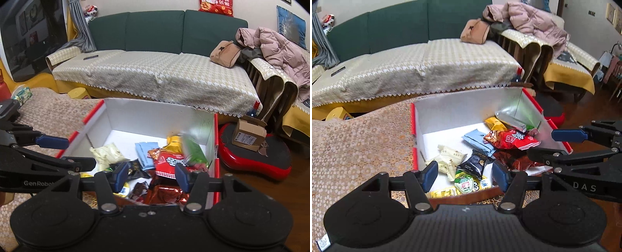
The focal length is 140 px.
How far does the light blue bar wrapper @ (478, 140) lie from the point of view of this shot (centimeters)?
34.4 centimetres
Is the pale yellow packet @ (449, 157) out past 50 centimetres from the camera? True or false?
false
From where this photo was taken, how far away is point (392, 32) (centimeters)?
106.1 centimetres
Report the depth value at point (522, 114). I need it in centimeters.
37.7 centimetres
